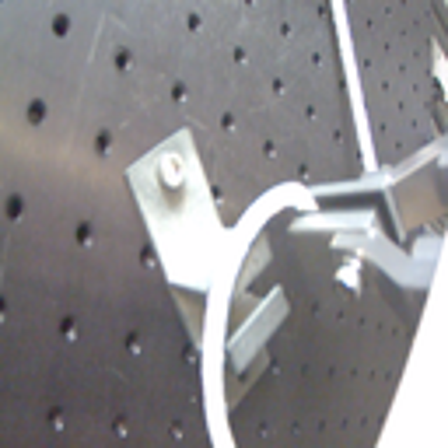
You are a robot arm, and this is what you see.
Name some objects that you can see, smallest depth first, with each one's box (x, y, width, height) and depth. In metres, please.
metal screw: [158, 154, 28, 38], 0.127 m
silver metal bracket: [126, 130, 164, 280], 0.129 m
white cable: [329, 0, 49, 172], 0.188 m

